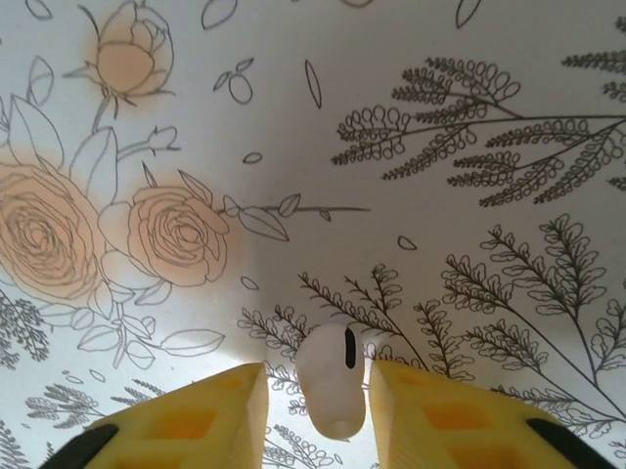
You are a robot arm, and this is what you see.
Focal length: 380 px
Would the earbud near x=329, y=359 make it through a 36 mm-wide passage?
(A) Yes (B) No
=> A
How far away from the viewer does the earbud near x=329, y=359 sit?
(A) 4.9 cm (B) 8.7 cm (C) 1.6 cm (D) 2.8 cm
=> B
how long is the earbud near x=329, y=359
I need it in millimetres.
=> 26 mm.
